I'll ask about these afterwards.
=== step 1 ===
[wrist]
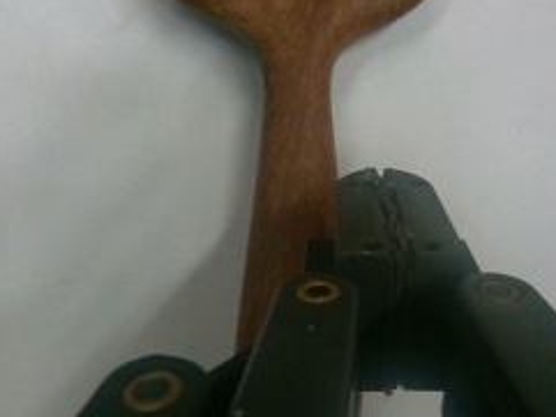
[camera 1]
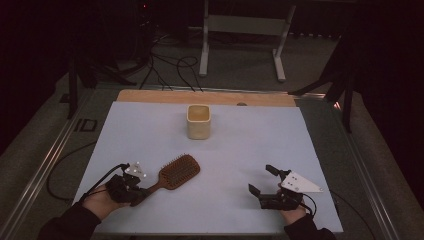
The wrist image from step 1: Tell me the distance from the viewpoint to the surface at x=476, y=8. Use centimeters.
14.6 cm
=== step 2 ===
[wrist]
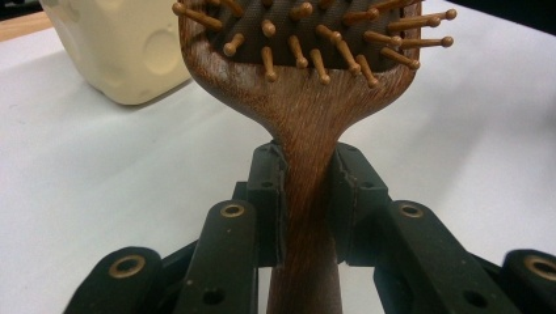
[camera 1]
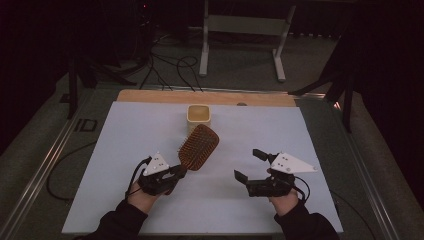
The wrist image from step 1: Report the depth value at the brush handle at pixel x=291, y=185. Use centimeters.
12.0 cm
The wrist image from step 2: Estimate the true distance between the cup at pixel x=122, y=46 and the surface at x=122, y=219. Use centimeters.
11.4 cm
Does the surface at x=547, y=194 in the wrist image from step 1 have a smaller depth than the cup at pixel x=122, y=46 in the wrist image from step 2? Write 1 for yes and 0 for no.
1
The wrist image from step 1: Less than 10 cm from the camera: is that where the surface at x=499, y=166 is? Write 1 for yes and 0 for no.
0
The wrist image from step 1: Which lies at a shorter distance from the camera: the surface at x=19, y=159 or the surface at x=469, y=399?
the surface at x=469, y=399
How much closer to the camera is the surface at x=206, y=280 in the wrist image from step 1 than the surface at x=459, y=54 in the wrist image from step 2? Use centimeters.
20.1 cm
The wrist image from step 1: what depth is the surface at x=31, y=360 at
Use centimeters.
13.3 cm
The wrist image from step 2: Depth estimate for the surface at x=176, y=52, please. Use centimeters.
22.7 cm
